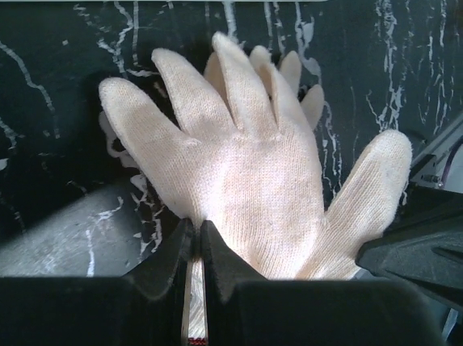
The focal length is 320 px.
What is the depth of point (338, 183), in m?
0.321
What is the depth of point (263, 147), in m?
0.168
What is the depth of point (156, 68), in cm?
17.8
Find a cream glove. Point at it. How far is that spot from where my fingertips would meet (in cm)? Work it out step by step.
Where the fingertips would meet: pixel (196, 226), depth ≈ 14.9 cm
Cream glove: pixel (239, 168), depth ≈ 16.2 cm
Forward = object depth − fingertip depth = 16.2 − 14.9 = 1.3 cm
Right of the fingertips ≈ 2.2 cm
Down from the fingertips ≈ -2.8 cm
Total distance = √(forward² + right² + down²) = √(1.3² + 2.2² + (-2.8)²) = 3.8 cm
